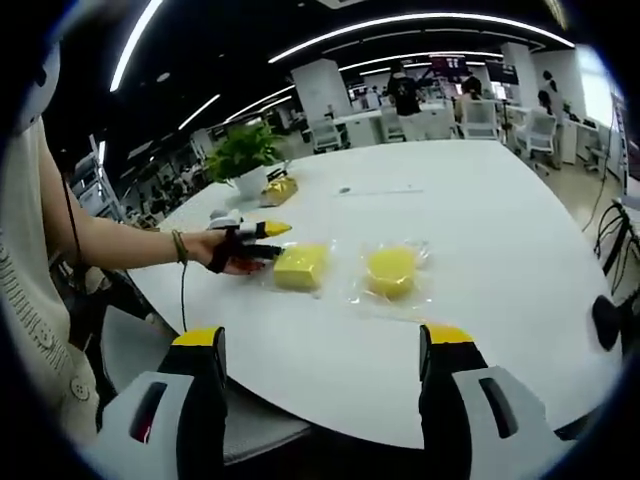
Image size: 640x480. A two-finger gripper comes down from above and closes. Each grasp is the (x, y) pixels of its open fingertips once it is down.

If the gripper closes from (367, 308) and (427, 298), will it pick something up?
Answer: No

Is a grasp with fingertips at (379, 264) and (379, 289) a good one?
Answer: No

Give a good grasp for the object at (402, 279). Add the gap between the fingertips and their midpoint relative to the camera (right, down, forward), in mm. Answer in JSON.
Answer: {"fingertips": [[366, 279], [419, 271]], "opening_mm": 90, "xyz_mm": [115, 64, 324]}

